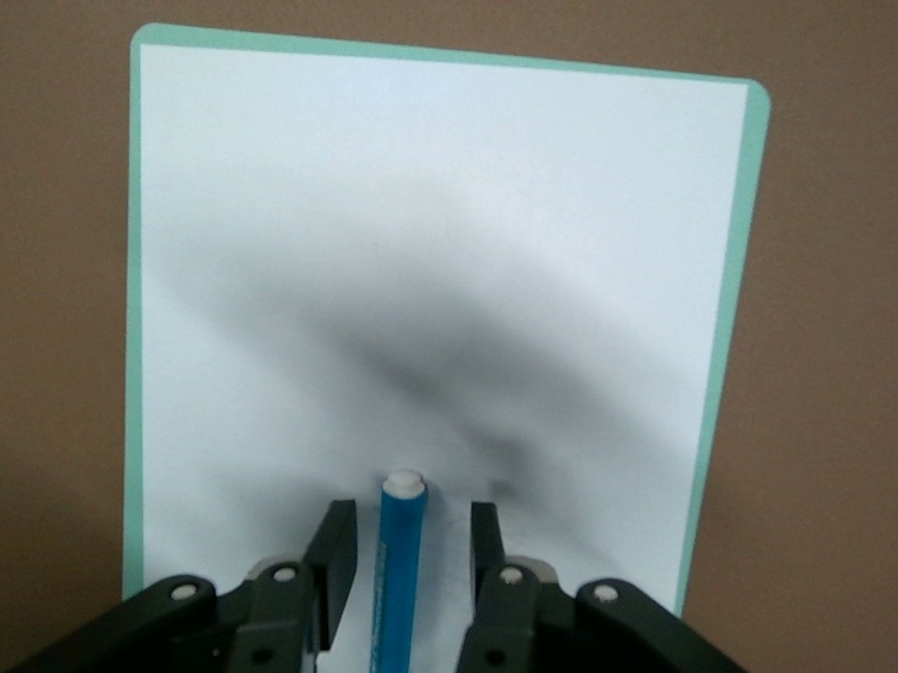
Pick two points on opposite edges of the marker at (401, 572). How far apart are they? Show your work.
True size ≈ 1.5 cm
Opposite edges: (377, 570), (417, 574)
Size in pixels = √((417 - 377)² + (574 - 570)²) = 40 px
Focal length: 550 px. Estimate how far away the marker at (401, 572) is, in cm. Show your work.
Distance = focal length × true size / size in pixels = 550 × 1.5 / 40 = 20.6 cm
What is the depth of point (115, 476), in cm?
21.2
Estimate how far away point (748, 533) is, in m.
0.206
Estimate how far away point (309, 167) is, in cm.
19.2
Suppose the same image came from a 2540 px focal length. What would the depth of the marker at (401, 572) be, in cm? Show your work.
Distance = focal length × true size / size in pixels = 2540 × 1.5 / 40 = 95.2 cm
